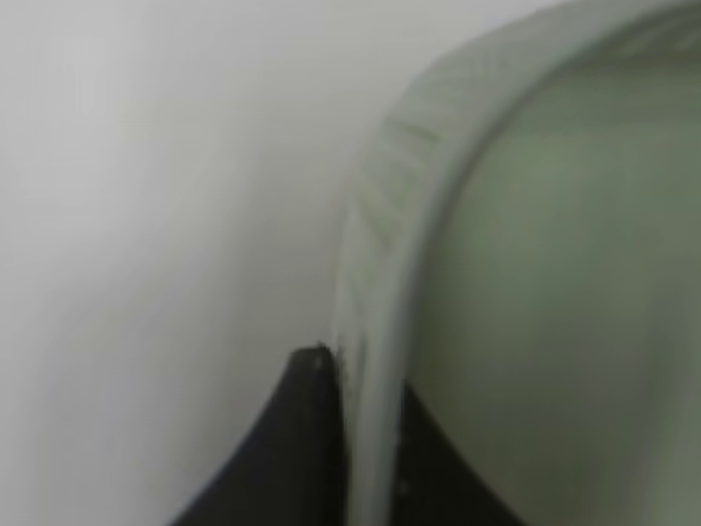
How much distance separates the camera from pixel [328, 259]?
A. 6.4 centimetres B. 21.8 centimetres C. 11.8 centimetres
B. 21.8 centimetres

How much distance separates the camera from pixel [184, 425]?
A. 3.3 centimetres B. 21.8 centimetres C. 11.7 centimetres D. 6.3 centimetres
B. 21.8 centimetres

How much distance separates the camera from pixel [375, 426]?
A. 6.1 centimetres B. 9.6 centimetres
B. 9.6 centimetres

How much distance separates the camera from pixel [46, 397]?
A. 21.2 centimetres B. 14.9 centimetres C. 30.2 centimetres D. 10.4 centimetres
A. 21.2 centimetres

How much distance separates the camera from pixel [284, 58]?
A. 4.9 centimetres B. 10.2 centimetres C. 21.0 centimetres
C. 21.0 centimetres

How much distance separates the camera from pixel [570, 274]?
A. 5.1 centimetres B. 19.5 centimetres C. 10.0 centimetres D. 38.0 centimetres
B. 19.5 centimetres

